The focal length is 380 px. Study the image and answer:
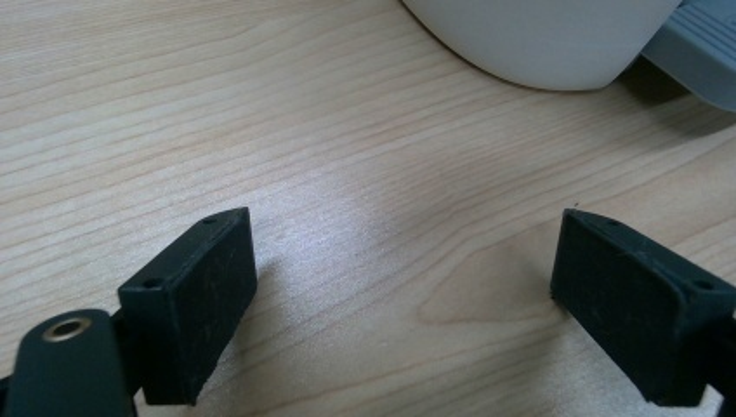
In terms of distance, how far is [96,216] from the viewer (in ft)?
0.363

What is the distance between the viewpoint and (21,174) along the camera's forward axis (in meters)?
0.117

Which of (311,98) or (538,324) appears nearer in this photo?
(538,324)

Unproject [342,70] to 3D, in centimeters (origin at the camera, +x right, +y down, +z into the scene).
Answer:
(-1.0, -5.2, 14.1)

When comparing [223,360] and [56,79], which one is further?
[56,79]

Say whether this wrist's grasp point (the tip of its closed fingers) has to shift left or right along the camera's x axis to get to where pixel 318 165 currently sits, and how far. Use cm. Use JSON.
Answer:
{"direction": "left", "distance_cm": 2.5}

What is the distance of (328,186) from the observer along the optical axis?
0.382 ft

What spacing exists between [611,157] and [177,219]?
13.8 centimetres

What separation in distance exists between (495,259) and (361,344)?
1.72 inches

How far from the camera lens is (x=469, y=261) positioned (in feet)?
0.345

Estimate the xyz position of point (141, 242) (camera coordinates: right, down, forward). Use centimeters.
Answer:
(-6.5, 0.9, 10.7)

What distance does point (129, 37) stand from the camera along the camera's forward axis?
149mm

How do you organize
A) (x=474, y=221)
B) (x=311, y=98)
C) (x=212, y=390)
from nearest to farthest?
(x=212, y=390) < (x=474, y=221) < (x=311, y=98)

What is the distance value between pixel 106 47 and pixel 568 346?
188 millimetres

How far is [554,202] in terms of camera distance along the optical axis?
0.376 feet

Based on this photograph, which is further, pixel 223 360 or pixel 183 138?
pixel 183 138

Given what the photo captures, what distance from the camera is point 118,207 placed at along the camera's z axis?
0.112m

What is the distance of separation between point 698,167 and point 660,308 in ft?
0.292

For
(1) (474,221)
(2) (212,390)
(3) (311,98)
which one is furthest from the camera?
(3) (311,98)

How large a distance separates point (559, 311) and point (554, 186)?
4.0 cm

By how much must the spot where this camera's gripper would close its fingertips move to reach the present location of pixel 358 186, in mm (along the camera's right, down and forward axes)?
(-13, -14, 3)

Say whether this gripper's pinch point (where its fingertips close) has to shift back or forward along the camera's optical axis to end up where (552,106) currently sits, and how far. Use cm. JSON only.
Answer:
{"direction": "forward", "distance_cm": 2.0}

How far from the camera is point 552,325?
97 mm

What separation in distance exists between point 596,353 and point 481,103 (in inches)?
3.37

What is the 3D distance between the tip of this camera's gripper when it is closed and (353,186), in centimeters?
2.0

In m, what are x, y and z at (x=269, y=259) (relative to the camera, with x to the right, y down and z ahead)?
(-0.027, 0.014, 0.105)

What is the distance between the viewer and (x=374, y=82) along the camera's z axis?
13.8cm
